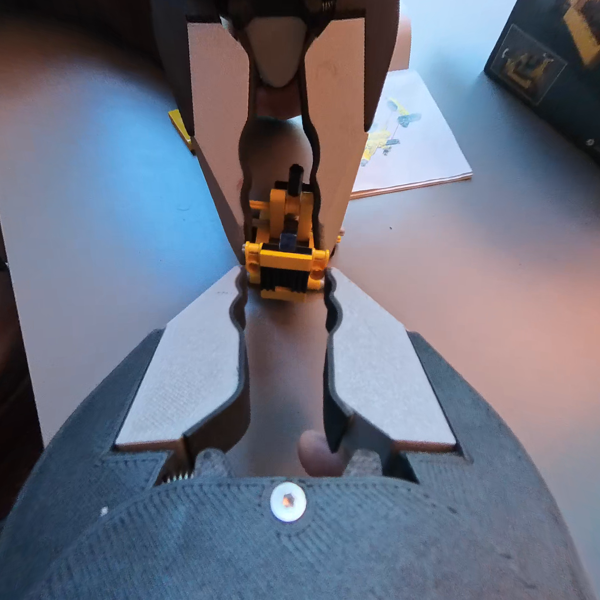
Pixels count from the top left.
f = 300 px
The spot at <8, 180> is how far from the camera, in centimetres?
19.0
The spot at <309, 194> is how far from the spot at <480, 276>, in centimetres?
11.9
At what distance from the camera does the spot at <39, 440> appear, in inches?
9.6
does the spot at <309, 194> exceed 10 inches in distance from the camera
nope
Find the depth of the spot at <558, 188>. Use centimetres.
22.1
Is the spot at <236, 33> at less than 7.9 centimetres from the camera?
nope
